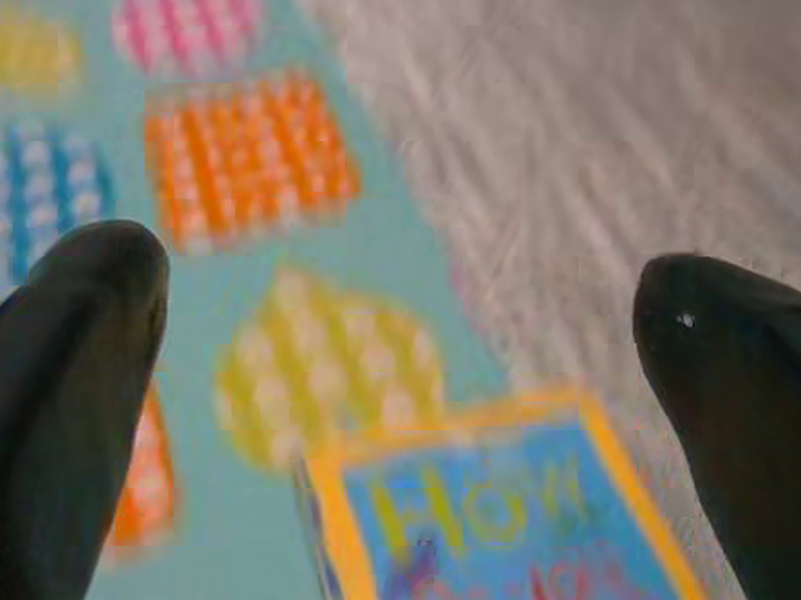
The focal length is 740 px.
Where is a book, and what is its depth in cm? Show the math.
Location: (528, 552)
Opposite edges: (319, 524), (666, 524)
Size in pixels = 666 - 319 = 347 px
True size ≈ 15.8 cm
Distance from the camera = focal length · true size / size in pixels = 740 · 15.8 / 347 = 33.7 cm
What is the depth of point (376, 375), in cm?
38.7
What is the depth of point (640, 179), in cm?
48.5
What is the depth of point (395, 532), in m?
0.332
